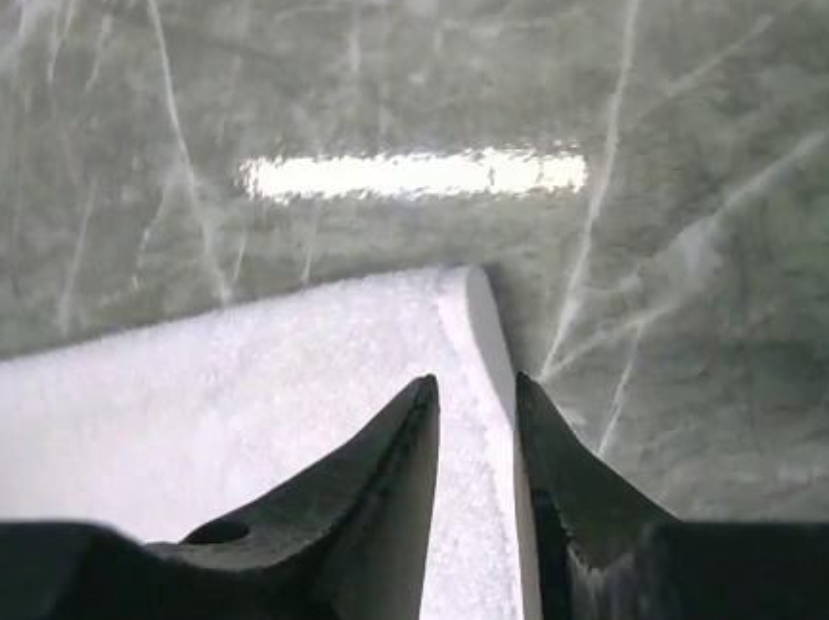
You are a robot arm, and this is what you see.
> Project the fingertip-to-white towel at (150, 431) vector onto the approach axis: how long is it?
The white towel at (150, 431): 4.3 centimetres.
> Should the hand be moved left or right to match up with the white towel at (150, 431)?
That's left.
